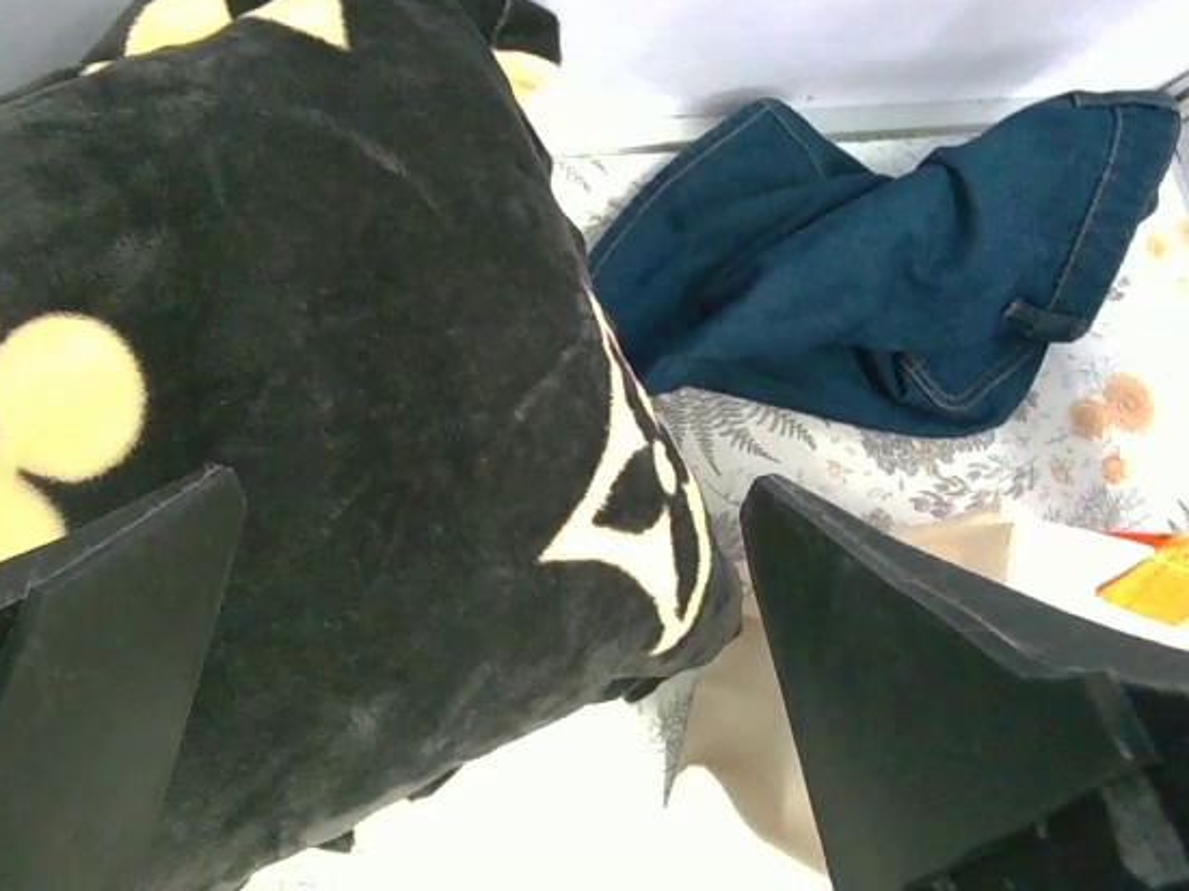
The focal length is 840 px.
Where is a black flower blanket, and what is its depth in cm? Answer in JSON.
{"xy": [264, 241], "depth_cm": 27.2}
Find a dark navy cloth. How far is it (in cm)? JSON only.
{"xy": [772, 273], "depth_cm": 49.1}
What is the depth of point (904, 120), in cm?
66.5
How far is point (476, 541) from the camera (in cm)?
28.9
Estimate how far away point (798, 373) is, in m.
0.557
